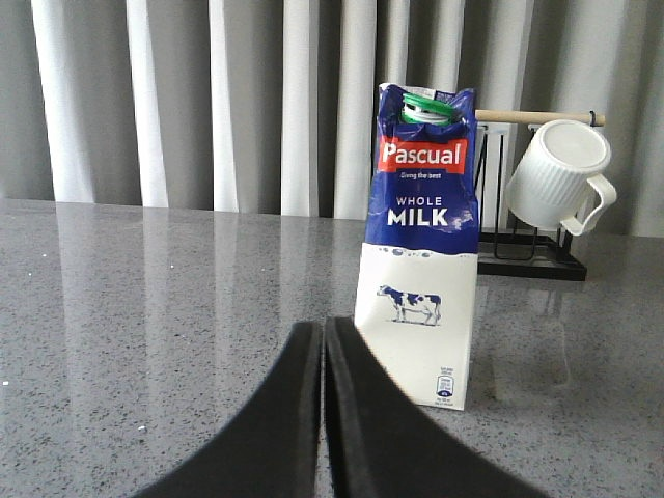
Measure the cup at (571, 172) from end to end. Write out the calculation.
True span ≈ 11.5 cm
Endpoints: (541, 228), (595, 131)
Apparent span = √((595 - 541)² + (228 - 131)²) = 111 px
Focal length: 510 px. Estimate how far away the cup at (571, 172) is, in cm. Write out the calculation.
Depth = focal length · true span / apparent span = 510 · 11.5 / 111 = 52.8 cm
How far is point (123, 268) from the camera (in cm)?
55.3
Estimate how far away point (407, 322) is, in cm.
31.3
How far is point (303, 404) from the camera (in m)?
0.078
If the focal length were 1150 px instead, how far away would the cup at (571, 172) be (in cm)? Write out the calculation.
Depth = focal length · true span / apparent span = 1150 · 11.5 / 111 = 119.1 cm
